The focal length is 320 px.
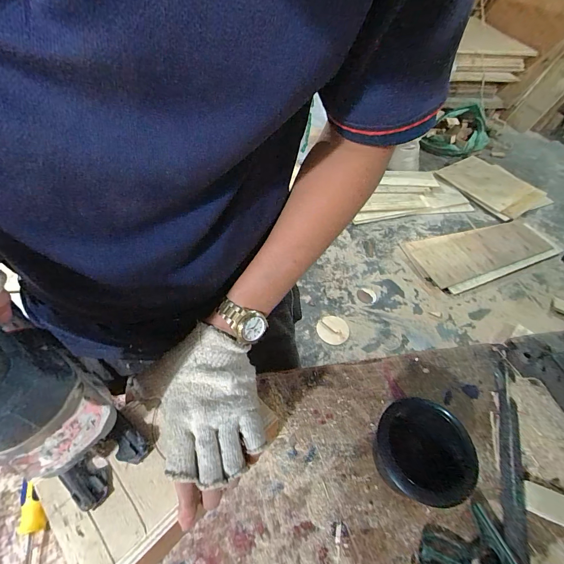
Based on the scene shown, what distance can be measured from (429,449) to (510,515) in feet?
0.380

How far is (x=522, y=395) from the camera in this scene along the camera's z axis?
1.388ft

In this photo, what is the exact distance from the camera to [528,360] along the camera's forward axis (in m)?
0.427

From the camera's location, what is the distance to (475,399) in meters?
0.424

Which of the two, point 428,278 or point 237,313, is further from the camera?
point 428,278

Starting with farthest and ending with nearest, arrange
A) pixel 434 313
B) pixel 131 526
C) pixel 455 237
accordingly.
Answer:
pixel 455 237
pixel 434 313
pixel 131 526

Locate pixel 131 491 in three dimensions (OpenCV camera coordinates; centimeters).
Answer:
(-13.3, 18.6, 28.0)

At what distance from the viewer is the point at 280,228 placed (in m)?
0.334

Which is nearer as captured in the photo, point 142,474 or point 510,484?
point 142,474

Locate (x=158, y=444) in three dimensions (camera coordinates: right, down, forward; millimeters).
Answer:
(-119, 157, 304)

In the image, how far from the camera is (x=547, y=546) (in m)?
0.322

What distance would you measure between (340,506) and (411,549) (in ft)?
0.253

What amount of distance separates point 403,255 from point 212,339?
4.673 ft

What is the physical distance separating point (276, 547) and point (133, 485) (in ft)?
0.528

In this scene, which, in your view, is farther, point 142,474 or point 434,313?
point 434,313

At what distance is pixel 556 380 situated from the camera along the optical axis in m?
0.389

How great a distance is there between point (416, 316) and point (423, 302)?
8.8cm

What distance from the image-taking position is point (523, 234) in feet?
4.868

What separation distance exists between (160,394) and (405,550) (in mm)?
295

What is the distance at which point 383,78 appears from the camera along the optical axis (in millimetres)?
229

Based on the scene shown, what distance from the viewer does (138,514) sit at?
269mm

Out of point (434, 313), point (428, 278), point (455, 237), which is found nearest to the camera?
point (434, 313)

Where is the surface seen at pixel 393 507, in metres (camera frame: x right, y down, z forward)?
(0.123, 0.248, 0.346)
